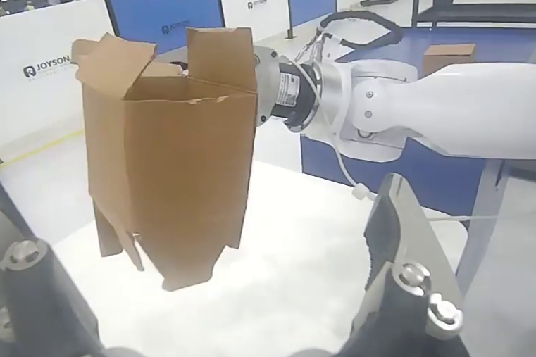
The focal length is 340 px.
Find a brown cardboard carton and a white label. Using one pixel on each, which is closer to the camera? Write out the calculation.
Brown cardboard carton: at (437, 55), depth ≈ 62.3 cm
White label: at (287, 94), depth ≈ 30.8 cm
Compare the depths: 30.8 < 62.3
Closer to the camera: white label
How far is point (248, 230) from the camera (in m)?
0.599
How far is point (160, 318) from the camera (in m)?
0.468
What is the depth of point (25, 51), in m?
2.771
